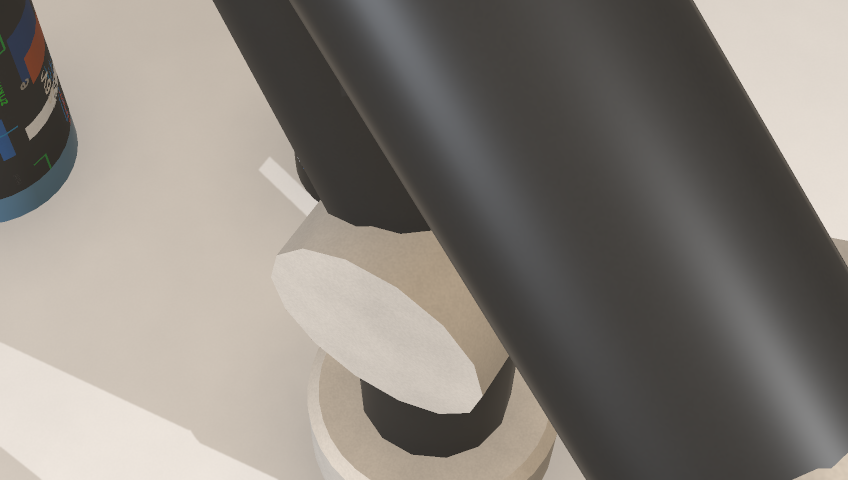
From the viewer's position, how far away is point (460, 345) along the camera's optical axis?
13.04 inches

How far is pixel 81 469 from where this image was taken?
47.3 cm

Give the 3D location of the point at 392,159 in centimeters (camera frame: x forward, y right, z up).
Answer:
(19.9, -0.5, 1.2)

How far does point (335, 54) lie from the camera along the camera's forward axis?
0.626 feet

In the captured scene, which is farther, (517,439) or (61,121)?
(61,121)

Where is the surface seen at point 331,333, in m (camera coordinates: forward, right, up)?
(0.370, -0.025, -0.026)

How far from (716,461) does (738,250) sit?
0.029 m

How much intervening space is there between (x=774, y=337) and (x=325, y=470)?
0.295 m

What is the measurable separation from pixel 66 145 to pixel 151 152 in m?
0.034

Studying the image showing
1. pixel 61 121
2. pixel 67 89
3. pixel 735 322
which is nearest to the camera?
pixel 735 322

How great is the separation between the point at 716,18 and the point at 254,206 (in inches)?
8.57

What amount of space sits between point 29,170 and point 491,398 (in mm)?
208

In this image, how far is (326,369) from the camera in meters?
0.456

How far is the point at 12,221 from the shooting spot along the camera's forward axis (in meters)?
0.525

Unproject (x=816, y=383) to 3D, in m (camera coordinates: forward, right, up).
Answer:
(0.184, 0.054, -0.020)

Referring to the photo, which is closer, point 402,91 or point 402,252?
point 402,91

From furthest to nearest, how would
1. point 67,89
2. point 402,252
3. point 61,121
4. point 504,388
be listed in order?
point 67,89, point 61,121, point 504,388, point 402,252

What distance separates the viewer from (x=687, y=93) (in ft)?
0.594

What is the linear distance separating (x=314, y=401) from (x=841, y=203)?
231 millimetres

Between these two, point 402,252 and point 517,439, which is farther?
point 517,439

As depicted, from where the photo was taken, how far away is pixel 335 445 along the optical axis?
1.451ft

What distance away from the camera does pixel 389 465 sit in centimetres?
43.9

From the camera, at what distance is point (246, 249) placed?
0.521m
